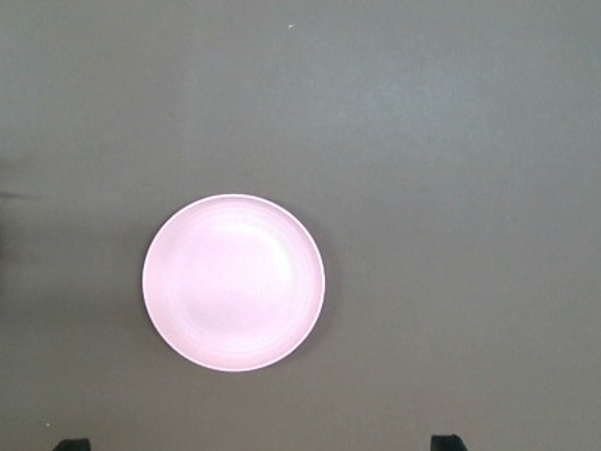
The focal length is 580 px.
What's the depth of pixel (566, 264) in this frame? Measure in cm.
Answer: approx. 66.1 cm
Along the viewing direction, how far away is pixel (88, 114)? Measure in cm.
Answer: approx. 62.1 cm
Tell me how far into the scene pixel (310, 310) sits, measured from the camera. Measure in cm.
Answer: approx. 63.9 cm
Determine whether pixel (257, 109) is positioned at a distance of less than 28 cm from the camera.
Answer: no
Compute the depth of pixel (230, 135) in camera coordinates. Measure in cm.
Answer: approx. 63.0 cm
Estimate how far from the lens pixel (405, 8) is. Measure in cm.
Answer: approx. 62.1 cm
